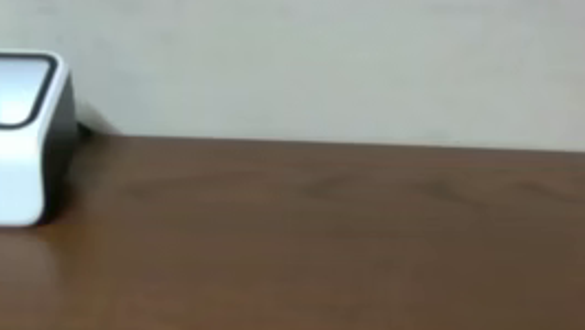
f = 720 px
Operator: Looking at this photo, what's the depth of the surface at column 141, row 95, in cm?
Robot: Its depth is about 60.2 cm.
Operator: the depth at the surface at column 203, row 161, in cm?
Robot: Somewhere near 56.7 cm.
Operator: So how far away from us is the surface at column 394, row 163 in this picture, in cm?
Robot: It's roughly 56.9 cm from the lens.
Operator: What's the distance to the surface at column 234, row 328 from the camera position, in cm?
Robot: 37.5 cm.
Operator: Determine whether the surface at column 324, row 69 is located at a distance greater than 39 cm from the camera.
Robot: Yes.
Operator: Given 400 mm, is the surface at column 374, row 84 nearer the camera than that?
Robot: No.
